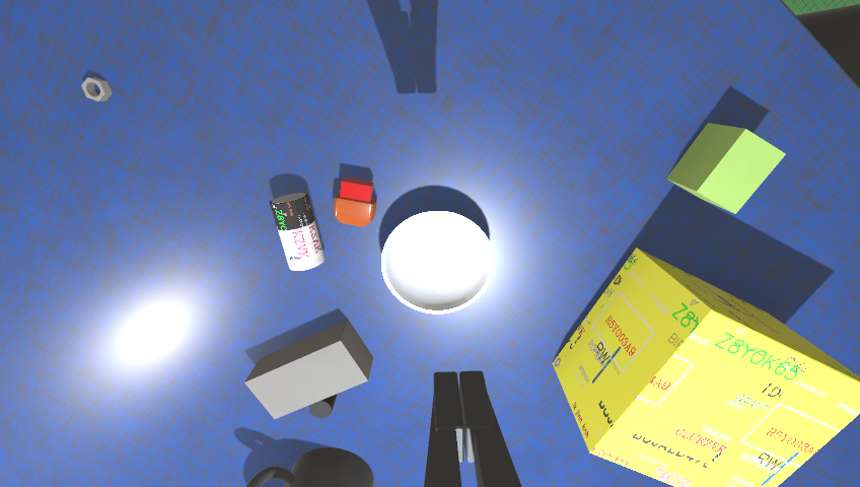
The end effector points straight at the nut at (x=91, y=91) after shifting 23 cm left and 10 cm up.
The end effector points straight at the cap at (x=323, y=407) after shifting 9 cm left and 14 cm down.
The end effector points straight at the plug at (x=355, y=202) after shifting 6 cm left and 3 cm up.
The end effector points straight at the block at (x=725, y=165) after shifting 17 cm right and 6 cm up.
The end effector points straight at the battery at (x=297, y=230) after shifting 10 cm left and 1 cm up.
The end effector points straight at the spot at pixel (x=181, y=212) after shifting 19 cm left and 2 cm up.
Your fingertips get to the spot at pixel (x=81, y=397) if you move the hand 32 cm left, 16 cm down and 17 cm forward.
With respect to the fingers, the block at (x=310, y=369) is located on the left.
